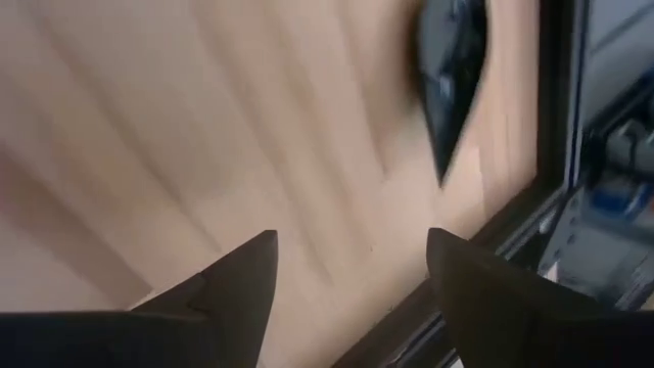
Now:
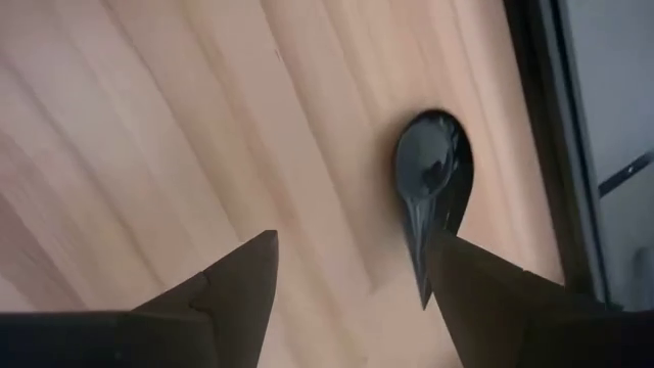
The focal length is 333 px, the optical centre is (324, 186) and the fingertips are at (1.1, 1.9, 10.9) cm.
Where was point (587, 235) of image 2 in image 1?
[568, 135]
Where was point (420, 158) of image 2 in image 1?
[446, 29]
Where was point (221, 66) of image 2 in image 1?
out of view
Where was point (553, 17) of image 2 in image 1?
out of view
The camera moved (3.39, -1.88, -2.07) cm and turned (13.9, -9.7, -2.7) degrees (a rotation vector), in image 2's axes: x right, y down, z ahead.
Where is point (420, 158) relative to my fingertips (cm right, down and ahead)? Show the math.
Same point in image 1: (446, 29)
Lens distortion: small
Corrected for the turn = (446, 29) rotated by (-13.9, 9.7, 2.7) degrees = (507, 118)
Shift in x = 507 - 420 = 87 px
Pixels from centre = 507 - 324 = 183 px
Depth = (focal length * move right - pixels from centre * move ahead) / shift = (333 * 3.39 - 183 * (-2.07)) / 87 = (1128.87 - (-378.81)) / 87 = 1507.68 / 87 = 17.3 cm
Right of the camera = (x - centre x) * depth / focal length = (420 - 324) * 17.3 / 333 = 5.0 cm
Down from the camera = (y - centre y) * depth / focal length = (158 - 186) * 17.3 / 333 = -1.5 cm
From the fingertips = (right, down, depth) - fingertips = (5.0, -1.5, 17.3) - (1.1, 1.9, 10.9) = (3.9, -3.4, 6.4) cm
If I closed now, would that point be between the fingertips? no
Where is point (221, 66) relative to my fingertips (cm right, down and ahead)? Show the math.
Same point in image 1: out of view, so can't triangulate
Estimated depth: about 13.4 cm
Right of the camera = (x - centre x) * depth / focal length = (221 - 324) * 13.4 / 333 = -4.1 cm
Down from the camera = (y - centre y) * depth / focal length = (66 - 186) * 13.4 / 333 = -4.8 cm
From the fingertips = (right, down, depth) - fingertips = (-4.1, -4.8, 13.4) - (1.1, 1.9, 10.9) = (-5.2, -6.7, 2.5) cm
If I closed now, would that point be between the fingertips? no
